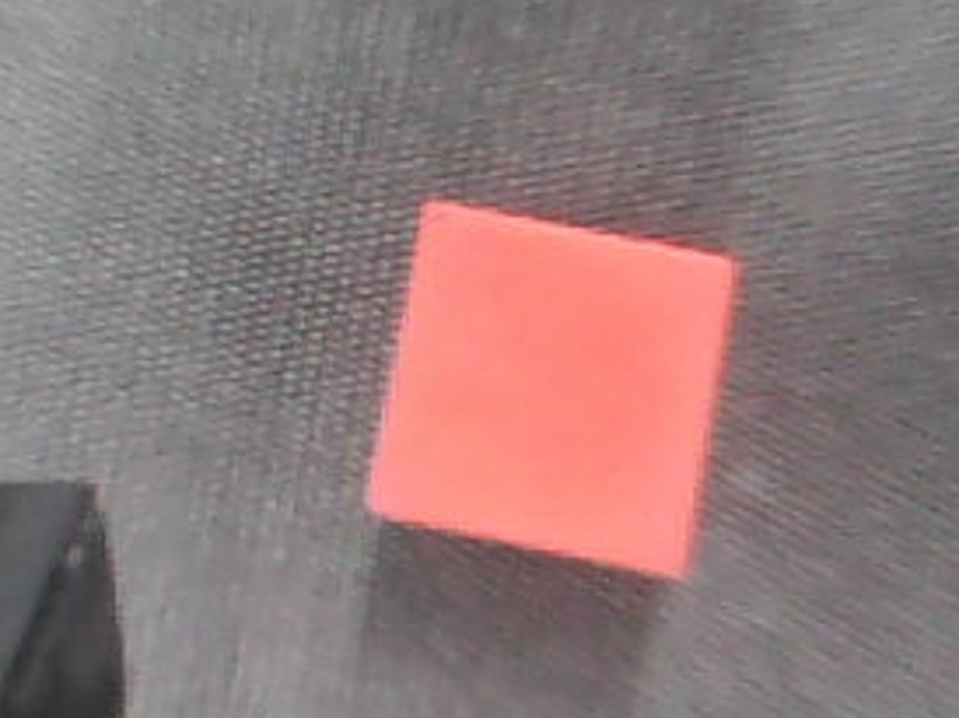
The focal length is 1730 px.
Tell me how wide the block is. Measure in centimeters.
3.5 cm

